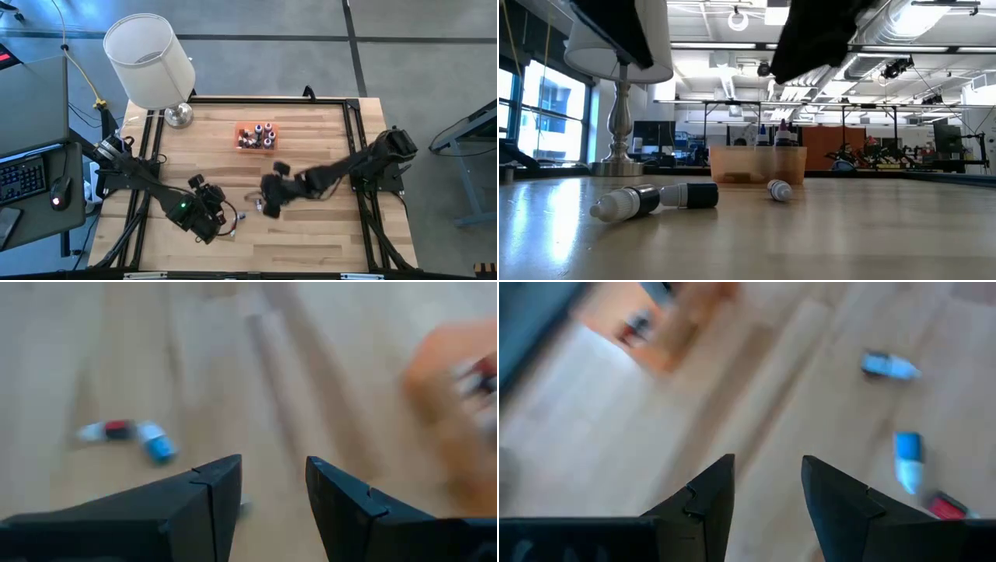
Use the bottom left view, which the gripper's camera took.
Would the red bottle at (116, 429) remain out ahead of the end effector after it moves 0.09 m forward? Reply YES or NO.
YES
